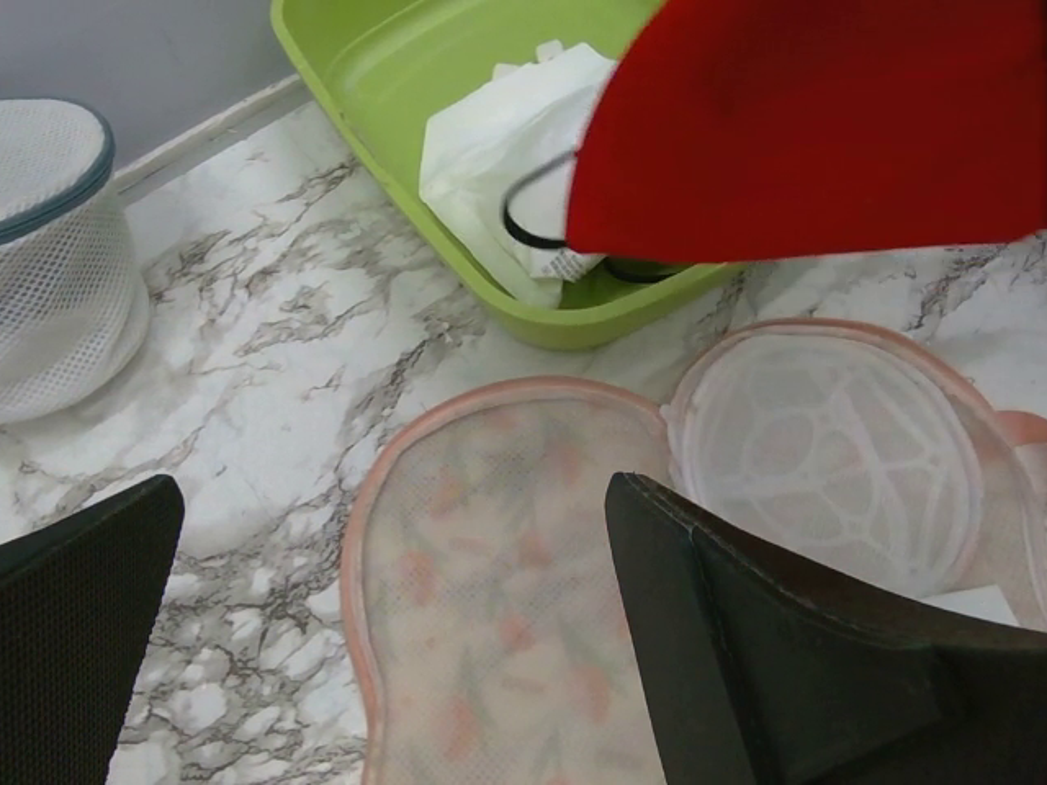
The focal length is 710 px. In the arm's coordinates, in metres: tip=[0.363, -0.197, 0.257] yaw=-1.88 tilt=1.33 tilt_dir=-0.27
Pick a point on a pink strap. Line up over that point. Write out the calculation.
Pink strap: pixel (1029, 429)
Going straight down, the gripper lands at: (473, 642)
Error right in the picture: about 0.293 m
Error up in the picture: about 0.098 m
Picture right, in the arm's axes = (cos(yaw), sin(yaw)) = (cos(-1.88), sin(-1.88)) = (-0.304, -0.953)
Picture up, in the arm's axes = (-sin(yaw), cos(yaw)) = (0.953, -0.304)
Move = error right * picture right + error up * picture up = 0.293 * (-0.304, -0.953) + 0.098 * (0.953, -0.304) = (0.004, -0.309) m
Goal = tip + move = (0.363, -0.197) + (0.004, -0.309) = (0.367, -0.506) m
Distance to move = sqrt(0.004^2 + (-0.309)^2) = 0.309 m
Already lined up (within 0.02 m)? 0.309 >= 0.02, so no
